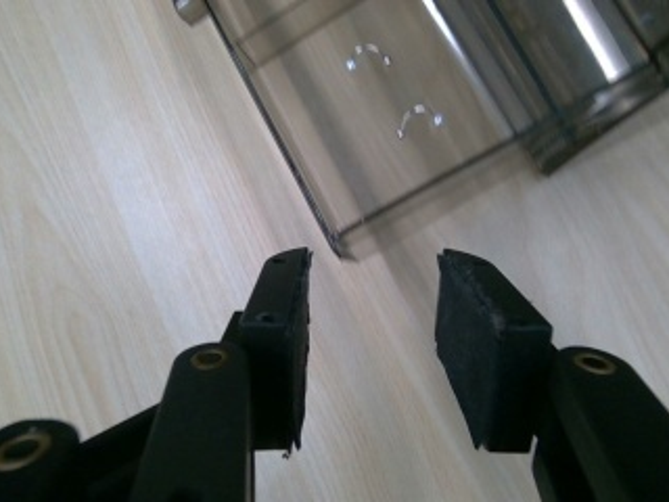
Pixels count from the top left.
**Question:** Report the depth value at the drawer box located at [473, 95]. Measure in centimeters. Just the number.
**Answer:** 18.2

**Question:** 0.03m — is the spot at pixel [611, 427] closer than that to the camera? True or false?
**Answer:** False.

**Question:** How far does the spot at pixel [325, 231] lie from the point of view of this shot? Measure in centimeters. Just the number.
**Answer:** 18.3

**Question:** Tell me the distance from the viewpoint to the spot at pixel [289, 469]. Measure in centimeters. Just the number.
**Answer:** 17.6

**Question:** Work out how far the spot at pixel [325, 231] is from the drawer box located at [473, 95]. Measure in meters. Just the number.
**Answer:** 0.080

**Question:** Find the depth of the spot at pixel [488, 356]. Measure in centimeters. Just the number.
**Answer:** 7.2

